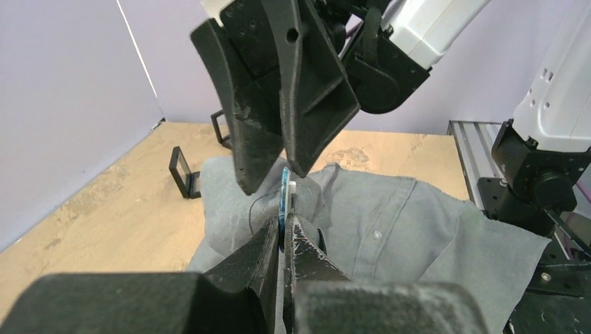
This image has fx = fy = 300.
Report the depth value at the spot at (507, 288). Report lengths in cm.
33.8
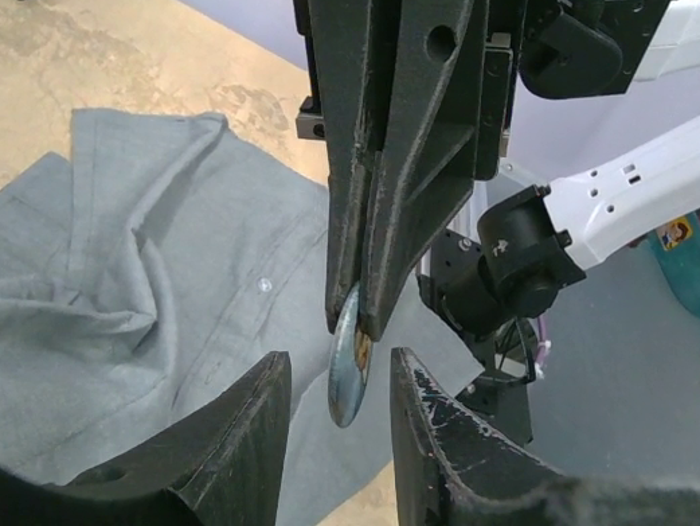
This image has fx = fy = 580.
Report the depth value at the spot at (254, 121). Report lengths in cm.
57.3
